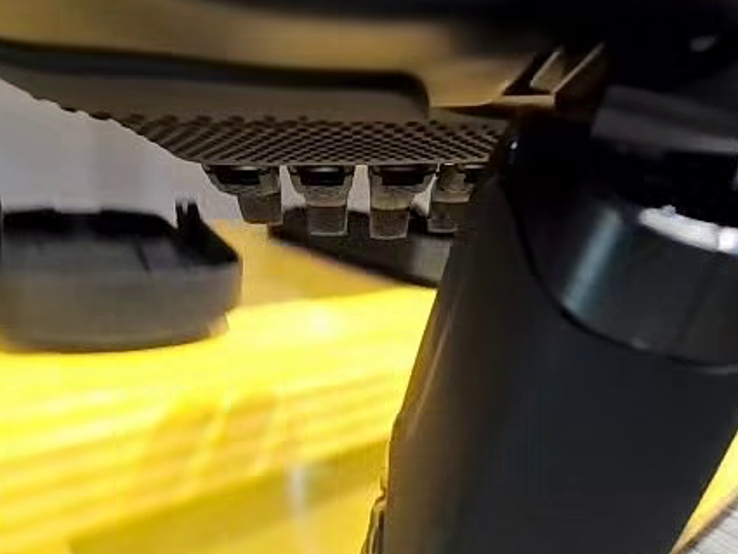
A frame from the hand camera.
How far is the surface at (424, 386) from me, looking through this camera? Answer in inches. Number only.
3.3
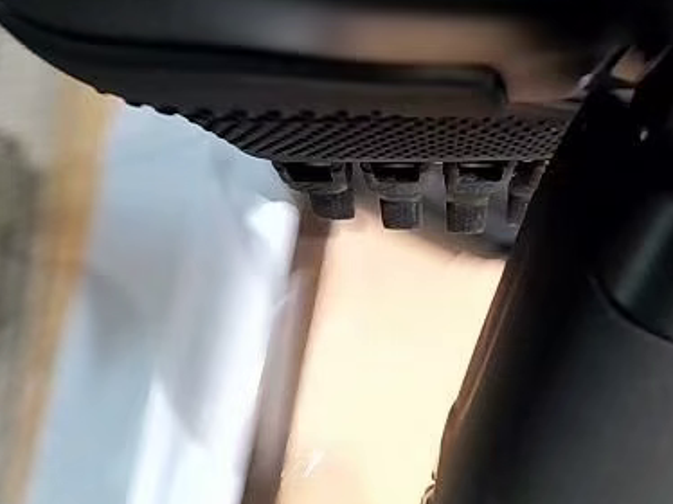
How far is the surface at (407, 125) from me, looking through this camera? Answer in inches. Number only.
3.4
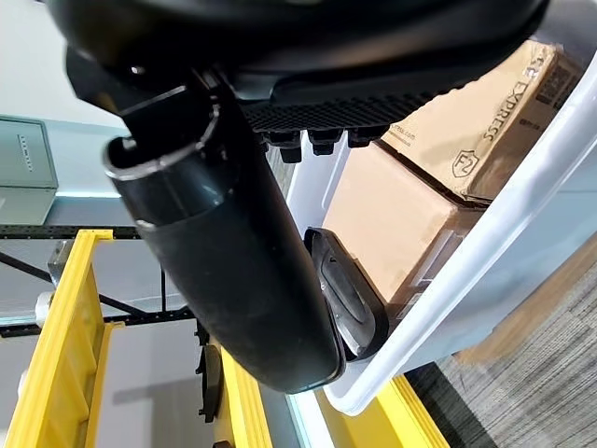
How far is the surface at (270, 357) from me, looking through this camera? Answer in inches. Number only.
3.3
